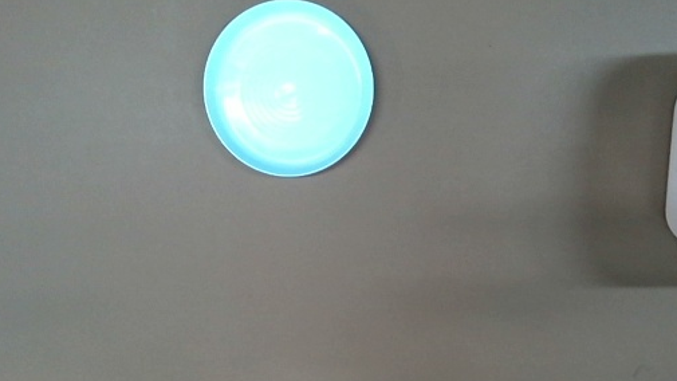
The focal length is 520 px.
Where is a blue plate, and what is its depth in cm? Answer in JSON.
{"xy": [290, 83], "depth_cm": 56.8}
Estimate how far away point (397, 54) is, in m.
0.56
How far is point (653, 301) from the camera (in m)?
0.60
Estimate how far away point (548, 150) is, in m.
0.58
